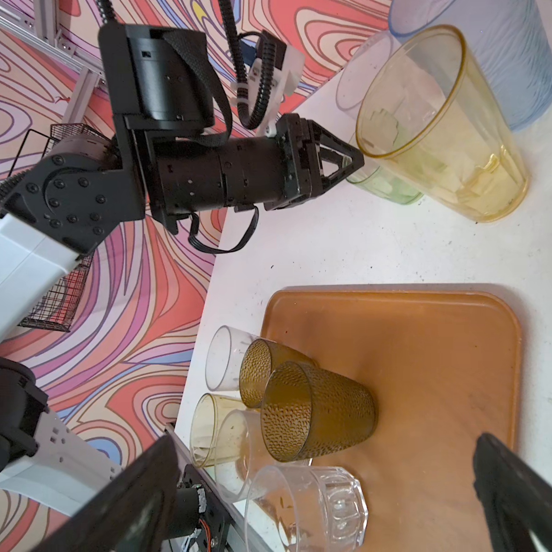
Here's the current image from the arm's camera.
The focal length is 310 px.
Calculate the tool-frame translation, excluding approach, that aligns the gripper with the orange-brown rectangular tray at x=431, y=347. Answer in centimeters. Move the gripper 10.6 cm right and 9.8 cm down.
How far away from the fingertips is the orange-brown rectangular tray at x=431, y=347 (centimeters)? That's about 21.8 cm.
